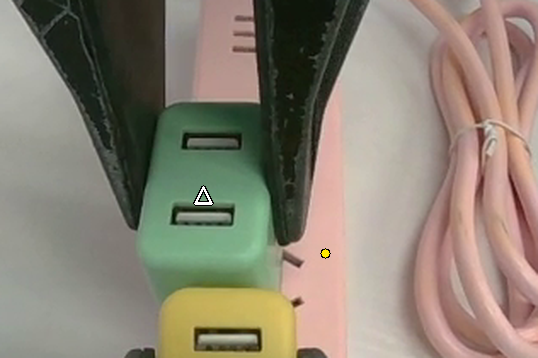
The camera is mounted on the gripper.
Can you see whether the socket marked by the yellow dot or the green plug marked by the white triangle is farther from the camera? The socket.
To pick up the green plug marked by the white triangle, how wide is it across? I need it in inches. 1.0 inches.
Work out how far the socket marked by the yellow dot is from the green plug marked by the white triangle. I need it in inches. 2.6 inches.
